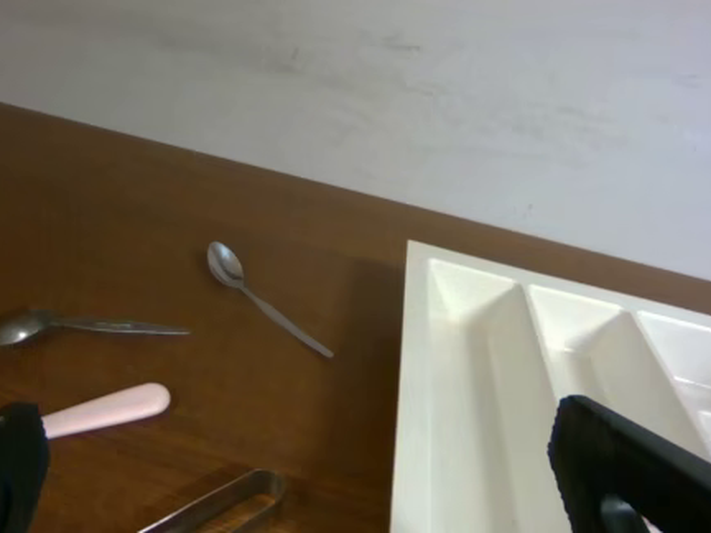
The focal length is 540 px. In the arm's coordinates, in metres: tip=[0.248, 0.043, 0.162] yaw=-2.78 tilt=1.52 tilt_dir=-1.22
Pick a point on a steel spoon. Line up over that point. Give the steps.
Steel spoon: pixel (35, 319)
Going straight down, the gripper lands: below the image
Offset right in the image ≈ -0.145 m
Offset up in the image ≈ 0.207 m
Image right, in the arm's axes = (cos(yaw), sin(yaw)) = (cos(-2.78), sin(-2.78)) = (-0.935, -0.354)
Image up, in the arm's axes = (-sin(yaw), cos(yaw)) = (0.354, -0.935)
Move = offset right × image right + offset up × image up = -0.145 × (-0.935, -0.354) + 0.207 × (0.354, -0.935) = (0.209, -0.142) m
New position = tip + move = (0.248, 0.043) + (0.209, -0.142) = (0.457, -0.099) m
Distance to move = √(0.209² + (-0.142)²) = 0.253 m
Lined up already (within 0.02 m)? 0.253 ≥ 0.02, so no
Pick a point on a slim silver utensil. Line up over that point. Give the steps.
Slim silver utensil: pixel (226, 267)
Going straight down, the gripper lands: below the image
Offset right in the image ≈ -0.034 m
Offset up in the image ≈ 0.304 m
Image right, in the arm's axes = (cos(yaw), sin(yaw)) = (cos(-2.78), sin(-2.78)) = (-0.935, -0.354)
Image up, in the arm's axes = (-sin(yaw), cos(yaw)) = (0.354, -0.935)
Move = offset right × image right + offset up × image up = -0.034 × (-0.935, -0.354) + 0.304 × (0.354, -0.935) = (0.139, -0.272) m
New position = tip + move = (0.248, 0.043) + (0.139, -0.272) = (0.387, -0.229) m
Distance to move = √(0.139² + (-0.272)²) = 0.305 m
Lined up already (within 0.02 m)? 0.305 ≥ 0.02, so no
